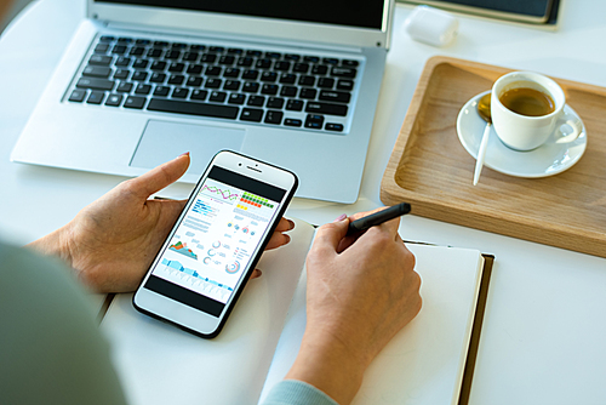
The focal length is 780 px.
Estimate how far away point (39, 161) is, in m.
0.683
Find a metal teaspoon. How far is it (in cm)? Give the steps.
Position in the image: (486, 133)
Endpoints: (475, 184), (489, 92)
Apparent span = √((489 − 475)² + (184 − 92)²) = 93 px
Actual span ≈ 8.1 cm
Depth = focal length × actual span / apparent span = 780 × 8.1 / 93 = 67.9 cm
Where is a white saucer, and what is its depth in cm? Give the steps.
Position in the image: (512, 158)
Endpoints: (457, 131), (575, 163)
Apparent span = √((575 − 457)² + (163 − 131)²) = 122 px
Actual span ≈ 10.2 cm
Depth = focal length × actual span / apparent span = 780 × 10.2 / 122 = 65.2 cm
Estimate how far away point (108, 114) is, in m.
0.710
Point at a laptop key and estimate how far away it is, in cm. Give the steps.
Position in the image: (193, 108)
Endpoints: (148, 104), (262, 110)
Apparent span = √((262 − 148)² + (110 − 104)²) = 114 px
Actual span ≈ 10.3 cm
Depth = focal length × actual span / apparent span = 780 × 10.3 / 114 = 70.5 cm
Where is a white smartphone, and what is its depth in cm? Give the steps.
Position in the image: (215, 243)
Endpoints: (169, 320), (263, 163)
Apparent span = √((263 − 169)² + (320 − 163)²) = 183 px
Actual span ≈ 13.9 cm
Depth = focal length × actual span / apparent span = 780 × 13.9 / 183 = 59.2 cm
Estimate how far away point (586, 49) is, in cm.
75.6
